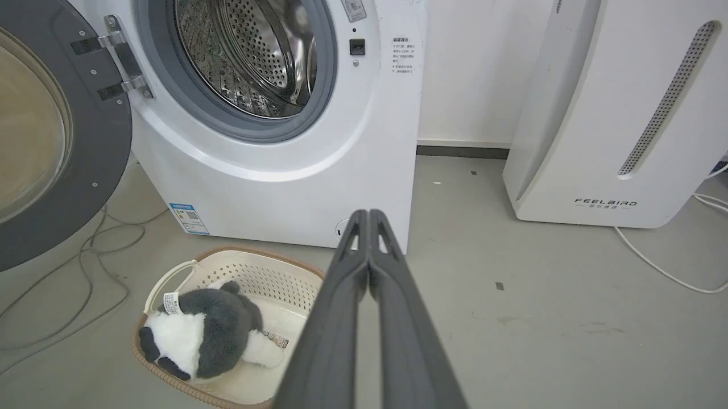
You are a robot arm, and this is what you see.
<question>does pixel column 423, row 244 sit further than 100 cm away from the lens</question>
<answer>No</answer>
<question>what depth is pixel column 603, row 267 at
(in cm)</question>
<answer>64.8</answer>
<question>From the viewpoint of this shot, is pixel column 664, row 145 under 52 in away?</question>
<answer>Yes</answer>
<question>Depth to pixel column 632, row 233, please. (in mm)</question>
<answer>713</answer>
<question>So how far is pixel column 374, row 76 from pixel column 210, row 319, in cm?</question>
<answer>44.3</answer>
